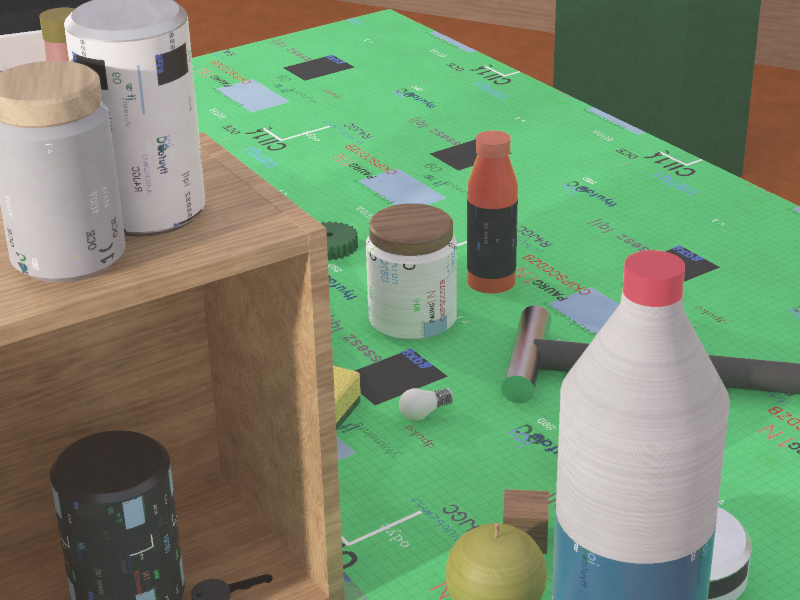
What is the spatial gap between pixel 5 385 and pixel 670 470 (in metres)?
0.446

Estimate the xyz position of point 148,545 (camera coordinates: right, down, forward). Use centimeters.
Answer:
(-15.6, 15.3, 92.5)

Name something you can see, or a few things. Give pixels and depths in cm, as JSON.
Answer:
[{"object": "jar", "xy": [58, 172], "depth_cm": 76.0}]

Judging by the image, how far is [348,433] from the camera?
1157 millimetres

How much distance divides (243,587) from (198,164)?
302 millimetres

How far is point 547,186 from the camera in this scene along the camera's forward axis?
152.3 cm

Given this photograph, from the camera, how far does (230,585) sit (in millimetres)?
985

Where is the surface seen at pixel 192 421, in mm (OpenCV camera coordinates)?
(-148, 86, 1060)

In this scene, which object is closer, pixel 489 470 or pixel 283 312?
pixel 283 312

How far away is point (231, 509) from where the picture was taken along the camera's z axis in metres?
1.060

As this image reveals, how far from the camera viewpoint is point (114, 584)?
930 mm

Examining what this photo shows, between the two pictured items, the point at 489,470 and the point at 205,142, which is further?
the point at 489,470

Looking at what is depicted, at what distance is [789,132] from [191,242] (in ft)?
9.285

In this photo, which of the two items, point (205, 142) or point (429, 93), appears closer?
point (205, 142)

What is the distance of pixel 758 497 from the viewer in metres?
1.079

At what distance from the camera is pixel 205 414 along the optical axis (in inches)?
41.89

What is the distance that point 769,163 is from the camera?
10.858 feet

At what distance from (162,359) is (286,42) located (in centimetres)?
94.5
